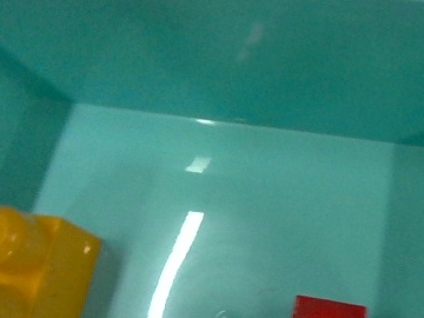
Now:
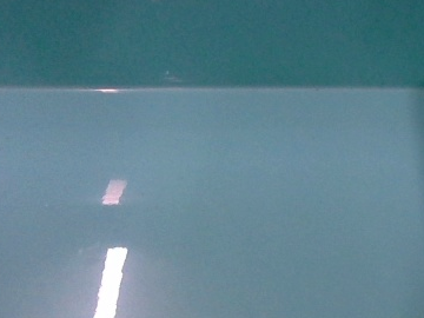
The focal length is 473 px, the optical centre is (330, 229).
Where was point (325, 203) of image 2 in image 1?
[343, 190]
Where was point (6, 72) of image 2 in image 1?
[218, 112]
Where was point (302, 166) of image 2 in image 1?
[336, 172]
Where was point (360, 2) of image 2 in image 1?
[368, 110]
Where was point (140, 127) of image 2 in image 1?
[269, 143]
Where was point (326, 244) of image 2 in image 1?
[340, 208]
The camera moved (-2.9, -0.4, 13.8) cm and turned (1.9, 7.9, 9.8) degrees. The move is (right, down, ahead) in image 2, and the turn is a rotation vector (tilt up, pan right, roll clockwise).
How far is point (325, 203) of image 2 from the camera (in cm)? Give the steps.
Match in image 1: (343, 190)
Lens distortion: small
Corrected for the turn = (343, 190) rotated by (-1.9, -7.9, -9.8) degrees = (272, 209)
Parallax in x = 272 - 325 = -53 px
Pixels from centre = 272 - 330 = -58 px
Depth = (focal length * move right - pixels from centre * move ahead) / parallax = (473 * (-2.9) - (-58) * 13.8) / (-53) = (-1371.7 - (-800.4)) / (-53) = -571.3 / (-53) = 10.8 cm
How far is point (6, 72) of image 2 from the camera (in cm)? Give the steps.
Match in image 1: (218, 112)
Lens distortion: small
Corrected for the turn = (218, 112) rotated by (-1.9, -7.9, -9.8) degrees = (130, 151)
Parallax in x = 130 - 6 = 124 px
Pixels from centre = 130 - 330 = -200 px
Depth = (focal length * move right - pixels from centre * move ahead) / parallax = (473 * (-2.9) - (-200) * 13.8) / 124 = (-1371.7 - (-2760)) / 124 = 1388.3 / 124 = 11.2 cm
